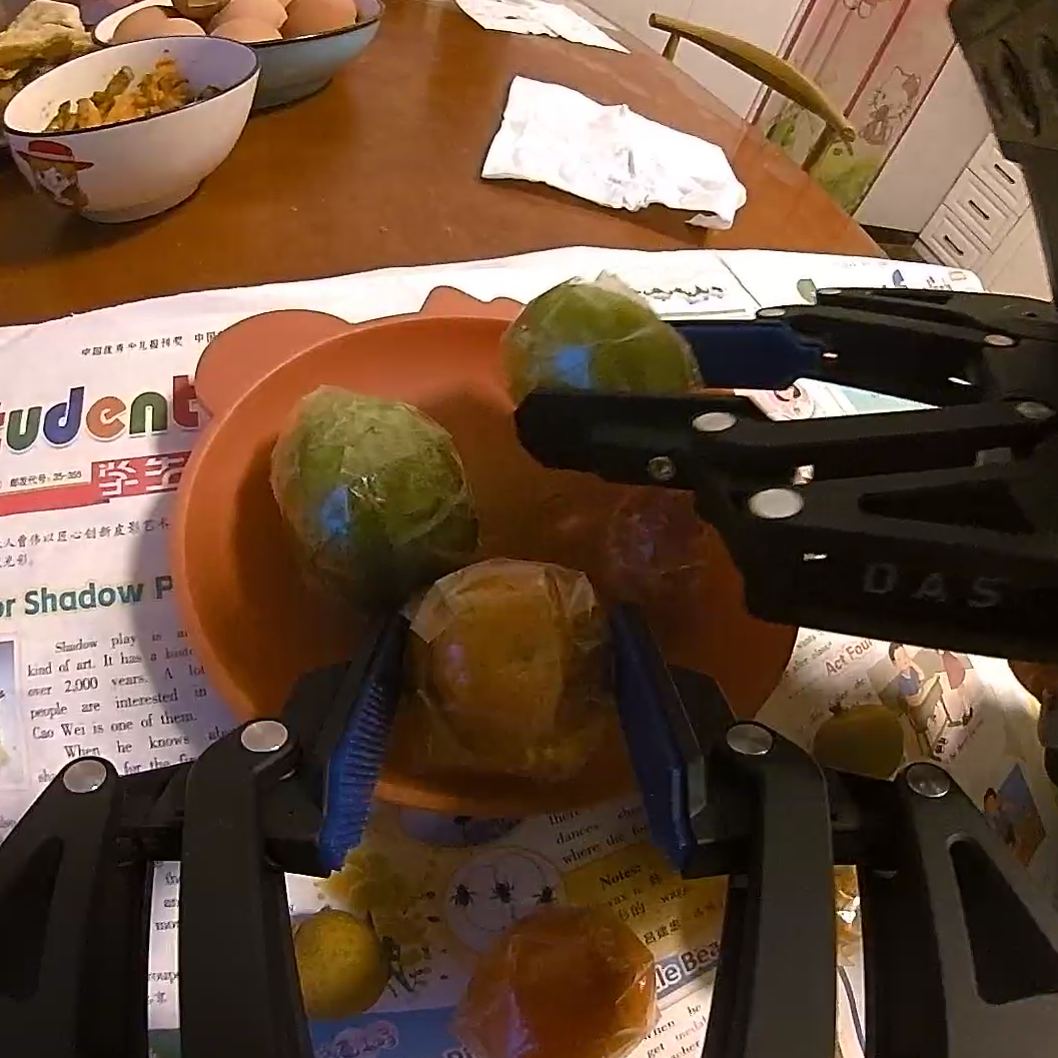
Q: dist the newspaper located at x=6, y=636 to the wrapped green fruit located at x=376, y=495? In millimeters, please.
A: roughly 106 millimeters
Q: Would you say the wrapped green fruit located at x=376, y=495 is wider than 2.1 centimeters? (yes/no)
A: yes
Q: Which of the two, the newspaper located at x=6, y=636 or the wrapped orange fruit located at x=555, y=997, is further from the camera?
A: the newspaper
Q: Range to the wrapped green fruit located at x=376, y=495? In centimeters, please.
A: roughly 11.9 centimeters
